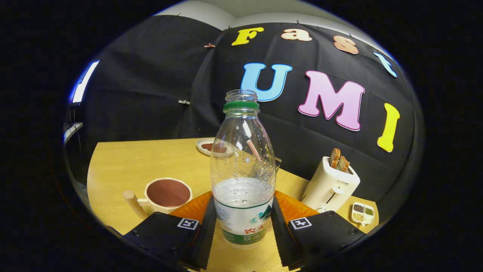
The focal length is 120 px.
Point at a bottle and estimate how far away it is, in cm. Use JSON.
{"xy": [242, 161], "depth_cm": 8.9}
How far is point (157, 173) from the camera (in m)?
0.303
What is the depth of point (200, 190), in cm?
29.6
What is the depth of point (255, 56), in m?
0.678
